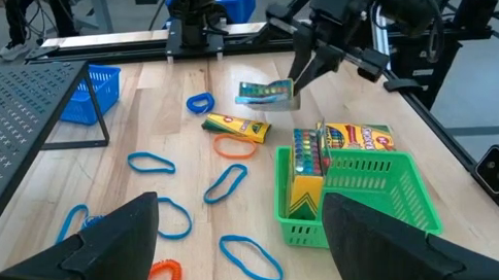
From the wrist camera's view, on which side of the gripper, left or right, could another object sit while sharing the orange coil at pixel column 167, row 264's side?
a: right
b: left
b: left
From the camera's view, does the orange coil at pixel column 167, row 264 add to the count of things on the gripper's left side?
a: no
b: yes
b: yes
